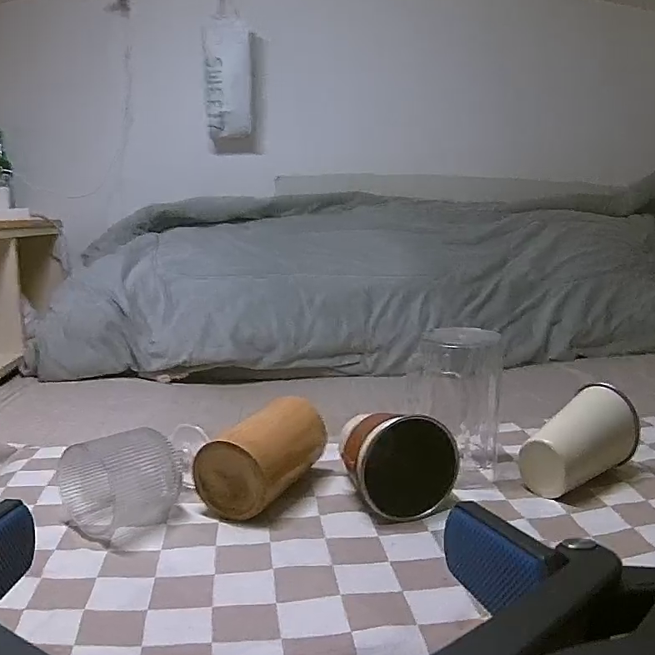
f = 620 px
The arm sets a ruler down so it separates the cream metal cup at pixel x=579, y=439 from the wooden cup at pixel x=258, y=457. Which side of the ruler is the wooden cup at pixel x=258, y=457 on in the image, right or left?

left

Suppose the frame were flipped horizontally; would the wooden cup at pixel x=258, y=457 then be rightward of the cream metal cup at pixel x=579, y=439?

yes

